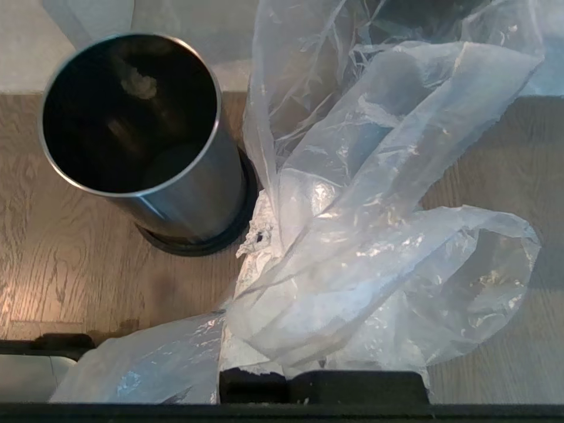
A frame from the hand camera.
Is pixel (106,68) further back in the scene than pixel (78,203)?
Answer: No.
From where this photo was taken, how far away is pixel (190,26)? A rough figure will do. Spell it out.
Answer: Seventy-seven centimetres.
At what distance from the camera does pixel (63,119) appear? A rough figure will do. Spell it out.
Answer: Forty-two centimetres.
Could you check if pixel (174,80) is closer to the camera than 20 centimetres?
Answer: No.
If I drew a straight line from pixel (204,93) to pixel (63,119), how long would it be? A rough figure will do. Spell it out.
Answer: Sixteen centimetres.
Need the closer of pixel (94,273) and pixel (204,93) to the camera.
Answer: Pixel (204,93).
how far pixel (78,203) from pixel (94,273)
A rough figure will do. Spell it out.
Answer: Thirteen centimetres.
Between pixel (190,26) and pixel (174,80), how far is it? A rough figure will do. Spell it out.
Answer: Thirty-seven centimetres.
